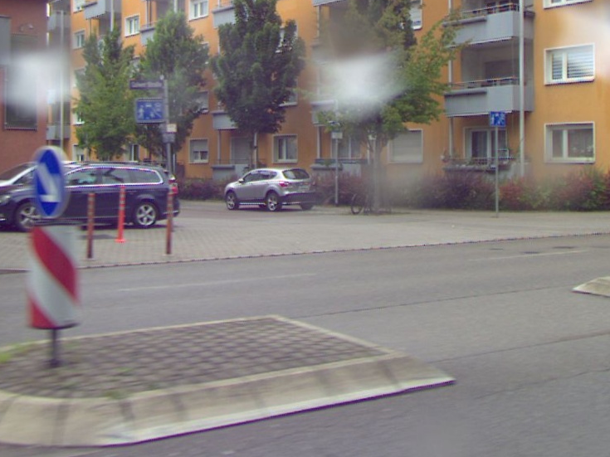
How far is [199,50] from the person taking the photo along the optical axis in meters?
45.8

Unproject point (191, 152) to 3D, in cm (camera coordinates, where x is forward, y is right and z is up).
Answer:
(4939, -699, 447)

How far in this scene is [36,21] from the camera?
24.4 m

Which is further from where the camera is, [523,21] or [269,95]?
[269,95]

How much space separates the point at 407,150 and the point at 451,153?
12.9ft

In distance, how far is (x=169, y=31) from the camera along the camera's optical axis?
44.6 meters

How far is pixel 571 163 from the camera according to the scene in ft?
103

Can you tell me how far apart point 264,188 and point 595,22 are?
13160 millimetres

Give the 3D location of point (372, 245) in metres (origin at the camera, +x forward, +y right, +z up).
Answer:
(14.10, 1.10, -0.26)

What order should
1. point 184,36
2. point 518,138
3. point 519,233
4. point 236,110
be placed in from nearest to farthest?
point 519,233
point 518,138
point 236,110
point 184,36

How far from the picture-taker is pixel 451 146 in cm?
3486

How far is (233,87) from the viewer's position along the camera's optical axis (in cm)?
3885

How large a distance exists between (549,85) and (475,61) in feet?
14.6

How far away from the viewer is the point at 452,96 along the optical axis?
33.3 meters

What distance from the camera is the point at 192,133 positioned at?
161 feet

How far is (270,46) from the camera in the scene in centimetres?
3846

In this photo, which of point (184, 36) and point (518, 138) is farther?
point (184, 36)

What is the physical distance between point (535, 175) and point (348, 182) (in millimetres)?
6721

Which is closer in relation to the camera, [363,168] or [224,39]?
[363,168]

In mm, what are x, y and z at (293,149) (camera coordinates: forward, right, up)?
(42121, -654, 3913)

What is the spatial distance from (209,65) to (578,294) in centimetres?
3326

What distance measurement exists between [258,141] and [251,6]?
750 centimetres

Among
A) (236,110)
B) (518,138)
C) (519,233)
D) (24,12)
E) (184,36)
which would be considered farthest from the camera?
(184,36)
